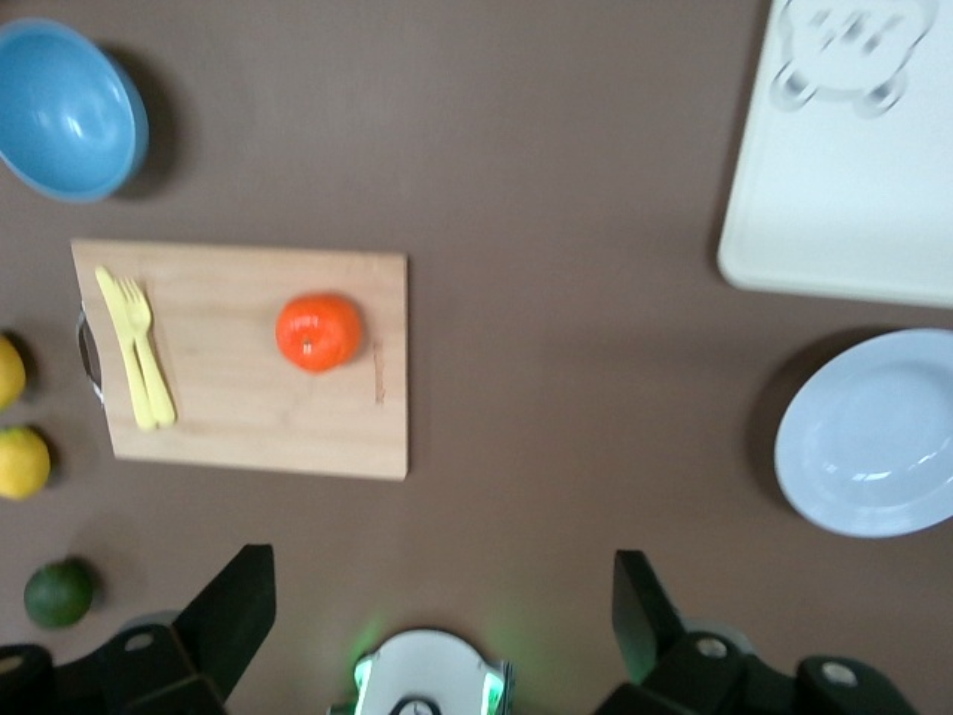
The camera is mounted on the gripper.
**Question:** Relative to the gripper, how far over to the left or right is the orange at <319, 334>?
**Answer:** Left: 5.2 inches

**Question:** How deep is the orange at <319, 334> relative to the fingertips, in the gripper's pointing direction?
**Answer:** Approximately 13.9 inches

**Question:** Check the wrist cam and decide if the hand goes up or down to aim at the orange at <319, 334>.
**Answer:** Up

